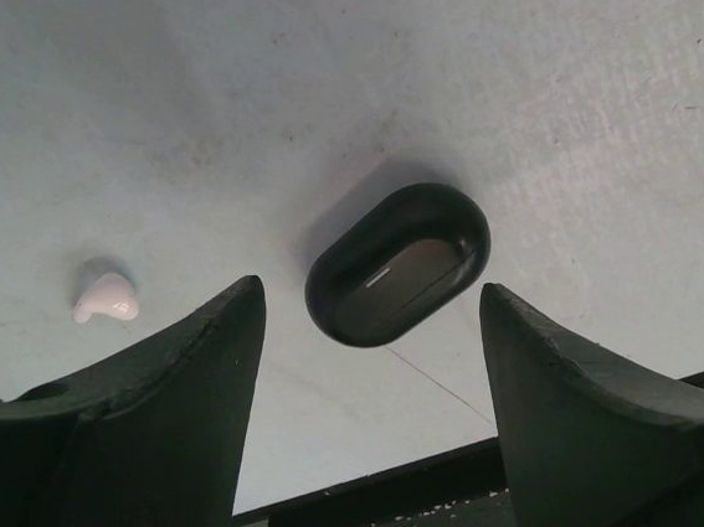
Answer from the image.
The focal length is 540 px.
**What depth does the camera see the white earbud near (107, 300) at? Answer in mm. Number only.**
185

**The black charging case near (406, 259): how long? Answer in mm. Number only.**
64

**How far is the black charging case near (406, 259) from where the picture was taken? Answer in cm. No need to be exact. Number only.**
16

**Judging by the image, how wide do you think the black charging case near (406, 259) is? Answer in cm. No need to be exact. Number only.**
4

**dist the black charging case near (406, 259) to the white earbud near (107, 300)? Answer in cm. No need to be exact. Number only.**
11

